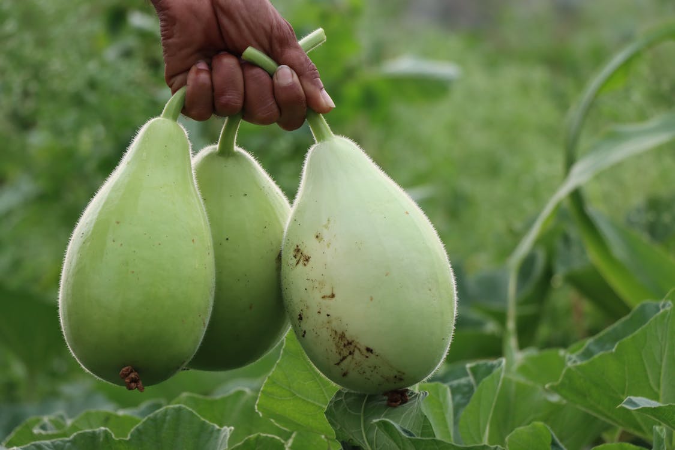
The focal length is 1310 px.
> I want to know how far the pale green bottle gourd at (x=363, y=271) is from the camera. Answer in cm. Return JSON.
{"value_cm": 95.6}
> Give me the range from the camera to the spot at (x=133, y=272). Answer in cm. Return JSON.
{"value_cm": 94.9}
> Estimate the distance between the camera and the thick green stem at (x=271, y=68). Answer in cm. Return JSON.
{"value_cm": 105.1}
> Can you tell if the green leaf at (x=296, y=392) is more than 60 cm away from the camera? Return JSON.
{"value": true}
> How far does the camera sit from the spot at (x=164, y=321) in cm? Return JSON.
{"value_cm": 95.3}
> distance camera the spot at (x=441, y=315)
Answer in cm. Return JSON.
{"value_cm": 97.0}
> Checking: how far is the spot at (x=328, y=279) from my camera right now in cm? Return JSON.
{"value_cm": 96.6}
